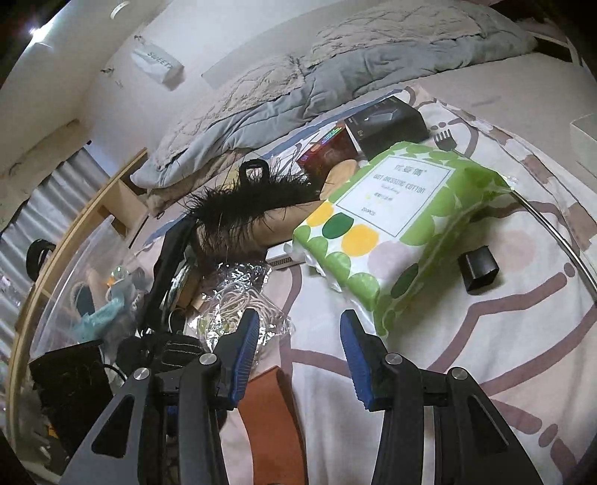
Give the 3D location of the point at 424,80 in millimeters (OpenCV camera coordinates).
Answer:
(334, -476, 418)

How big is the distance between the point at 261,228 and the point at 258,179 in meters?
0.064

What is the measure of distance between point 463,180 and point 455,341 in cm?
10.9

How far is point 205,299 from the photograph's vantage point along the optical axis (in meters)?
0.269

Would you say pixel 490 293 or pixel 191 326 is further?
pixel 191 326

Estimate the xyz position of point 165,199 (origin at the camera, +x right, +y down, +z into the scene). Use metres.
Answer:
(-0.575, -0.245, 0.838)

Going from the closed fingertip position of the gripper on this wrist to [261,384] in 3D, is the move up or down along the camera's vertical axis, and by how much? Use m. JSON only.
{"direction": "down", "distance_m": 0.067}

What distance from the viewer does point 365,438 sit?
107 mm

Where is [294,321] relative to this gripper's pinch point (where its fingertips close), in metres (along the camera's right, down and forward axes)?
(-0.006, 0.021, 0.069)

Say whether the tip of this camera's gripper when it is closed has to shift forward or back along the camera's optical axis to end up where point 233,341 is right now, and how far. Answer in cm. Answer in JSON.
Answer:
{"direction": "back", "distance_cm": 4.2}

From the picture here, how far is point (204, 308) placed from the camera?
263 millimetres

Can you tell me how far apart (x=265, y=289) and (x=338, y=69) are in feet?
2.185

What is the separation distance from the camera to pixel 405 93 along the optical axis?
31.5 cm

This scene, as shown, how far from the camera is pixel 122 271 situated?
1.372ft

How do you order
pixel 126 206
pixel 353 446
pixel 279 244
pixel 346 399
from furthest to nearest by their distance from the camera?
pixel 126 206 > pixel 279 244 > pixel 346 399 > pixel 353 446

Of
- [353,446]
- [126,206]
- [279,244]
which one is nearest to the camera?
[353,446]

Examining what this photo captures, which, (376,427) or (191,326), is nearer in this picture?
(376,427)

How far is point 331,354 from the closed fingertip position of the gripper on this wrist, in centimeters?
5.1

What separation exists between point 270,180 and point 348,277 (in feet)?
0.591

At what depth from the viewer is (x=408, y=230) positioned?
5.03 inches

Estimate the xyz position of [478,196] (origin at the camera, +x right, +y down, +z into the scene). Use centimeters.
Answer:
(13.2, -4.5, 12.9)

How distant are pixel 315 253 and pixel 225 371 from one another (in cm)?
11.4

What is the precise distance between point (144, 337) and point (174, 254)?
140mm

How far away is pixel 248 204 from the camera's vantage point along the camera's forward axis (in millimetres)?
256

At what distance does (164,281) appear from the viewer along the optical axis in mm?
271

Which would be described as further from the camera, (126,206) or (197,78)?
(126,206)

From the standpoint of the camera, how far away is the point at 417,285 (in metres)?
0.142
